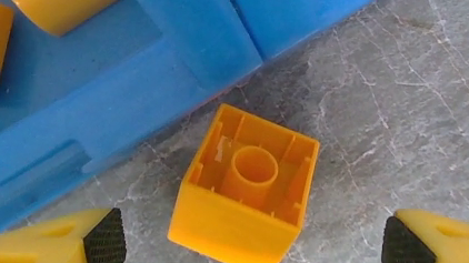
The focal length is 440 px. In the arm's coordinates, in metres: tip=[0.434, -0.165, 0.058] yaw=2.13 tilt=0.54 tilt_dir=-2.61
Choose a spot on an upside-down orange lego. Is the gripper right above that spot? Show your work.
Upside-down orange lego: pixel (245, 189)
Going straight down, the gripper lands at: (253, 213)
Gap right in the picture ≈ -0.002 m
Gap up in the picture ≈ 0.005 m
Picture right, in the arm's axes = (cos(yaw), sin(yaw)) = (cos(2.13), sin(2.13)) = (-0.531, 0.848)
Picture up, in the arm's axes = (-sin(yaw), cos(yaw)) = (-0.848, -0.531)
Move = gap right * picture right + gap up * picture up = -0.002 * (-0.531, 0.848) + 0.005 * (-0.848, -0.531) = (-0.003, -0.004) m
New position = tip + move = (0.434, -0.165) + (-0.003, -0.004) = (0.431, -0.169) m
Distance to move = sqrt((-0.003)^2 + (-0.004)^2) = 0.005 m
Lined up (within 0.02 m)? 0.005 < 0.02, so yes
